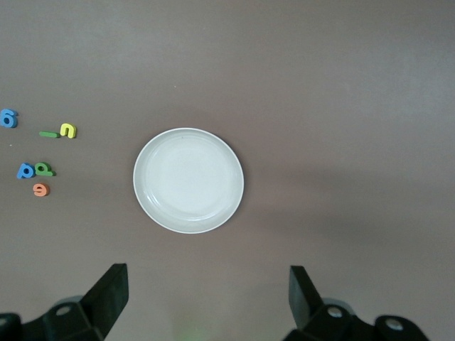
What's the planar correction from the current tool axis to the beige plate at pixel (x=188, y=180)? left by 61 mm, up by 2 mm
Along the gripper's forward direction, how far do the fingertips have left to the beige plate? about 354 mm
